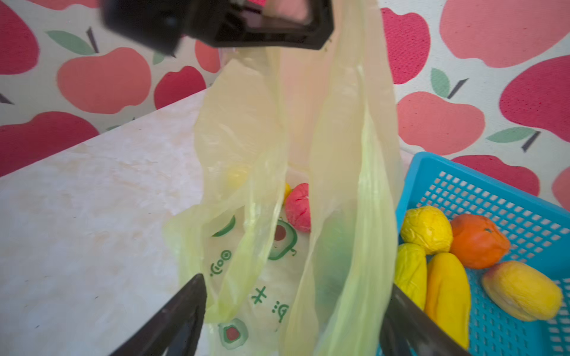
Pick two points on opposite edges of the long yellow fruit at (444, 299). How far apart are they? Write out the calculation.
Real size ≈ 5.1 cm
Edges: (426, 299), (470, 301)
Apparent size = √((470 − 426)² + (301 − 299)²) = 44 px
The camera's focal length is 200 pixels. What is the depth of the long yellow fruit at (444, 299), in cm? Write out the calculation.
Depth = focal length × real size ÷ apparent size = 200 × 5.1 ÷ 44 = 23.2 cm
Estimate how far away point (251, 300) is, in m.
0.263
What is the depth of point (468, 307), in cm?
23.6
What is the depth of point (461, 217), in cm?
31.9
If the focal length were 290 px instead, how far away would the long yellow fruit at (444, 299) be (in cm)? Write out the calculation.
Depth = focal length × real size ÷ apparent size = 290 × 5.1 ÷ 44 = 33.6 cm
